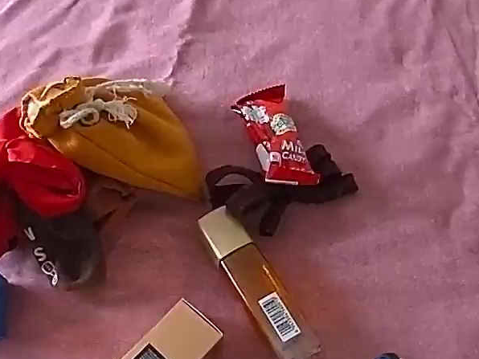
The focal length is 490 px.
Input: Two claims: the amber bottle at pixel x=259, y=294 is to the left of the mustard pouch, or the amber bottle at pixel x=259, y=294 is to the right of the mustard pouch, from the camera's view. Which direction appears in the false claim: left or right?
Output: Left
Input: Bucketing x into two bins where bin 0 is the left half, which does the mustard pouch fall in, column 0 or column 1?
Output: Column 0
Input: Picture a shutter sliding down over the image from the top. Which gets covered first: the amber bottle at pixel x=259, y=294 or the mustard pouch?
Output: The mustard pouch
